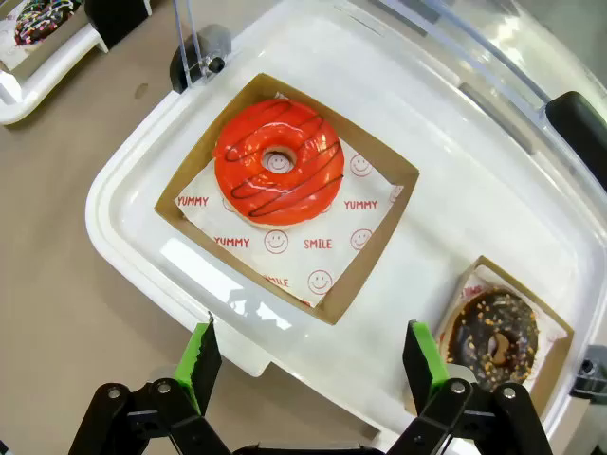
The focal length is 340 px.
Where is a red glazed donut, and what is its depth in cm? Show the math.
Location: (268, 198)
Opposite edges: (217, 181), (339, 143)
Apparent span = sqrt((339 - 217)**2 + (181 - 143)**2) = 128 px
True span ~ 8.7 cm
Distance = focal length * true span / apparent span = 340 * 8.7 / 128 = 23.1 cm
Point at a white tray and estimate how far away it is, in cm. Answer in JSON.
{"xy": [489, 199], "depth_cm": 27.9}
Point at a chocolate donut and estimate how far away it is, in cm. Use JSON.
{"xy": [491, 340], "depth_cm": 23.2}
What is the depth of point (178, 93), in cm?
23.3
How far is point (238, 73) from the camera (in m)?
0.260
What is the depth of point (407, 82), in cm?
28.5
